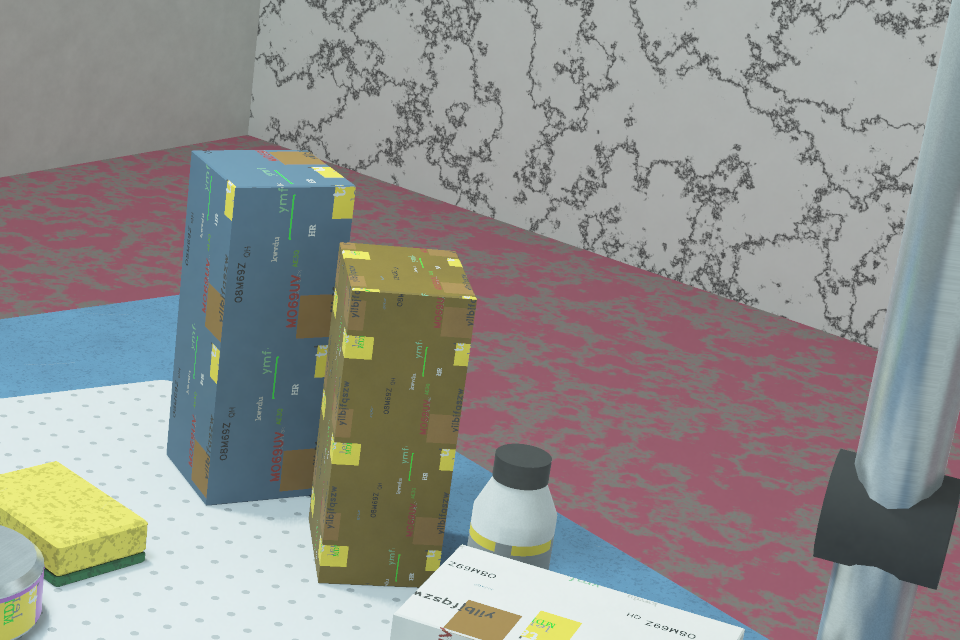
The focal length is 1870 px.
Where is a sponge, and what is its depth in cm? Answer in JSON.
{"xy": [71, 523], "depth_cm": 100.7}
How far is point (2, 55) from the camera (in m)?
4.456
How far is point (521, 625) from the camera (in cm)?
88.9
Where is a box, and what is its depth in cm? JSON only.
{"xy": [255, 321], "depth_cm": 107.6}
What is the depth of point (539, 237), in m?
4.696
